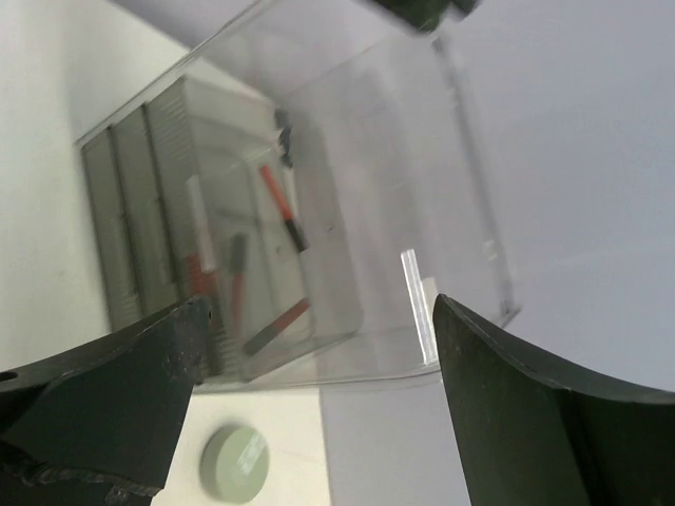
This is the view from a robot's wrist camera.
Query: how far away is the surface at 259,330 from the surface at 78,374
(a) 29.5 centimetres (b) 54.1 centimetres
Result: a
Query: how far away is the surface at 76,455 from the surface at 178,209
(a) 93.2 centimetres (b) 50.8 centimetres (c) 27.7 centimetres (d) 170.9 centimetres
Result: c
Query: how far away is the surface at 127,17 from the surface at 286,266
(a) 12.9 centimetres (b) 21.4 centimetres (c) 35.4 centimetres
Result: c
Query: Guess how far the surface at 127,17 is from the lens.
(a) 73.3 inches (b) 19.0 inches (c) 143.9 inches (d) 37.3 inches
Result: b
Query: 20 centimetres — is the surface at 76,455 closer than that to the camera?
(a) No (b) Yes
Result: b
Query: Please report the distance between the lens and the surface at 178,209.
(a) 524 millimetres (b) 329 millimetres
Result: b
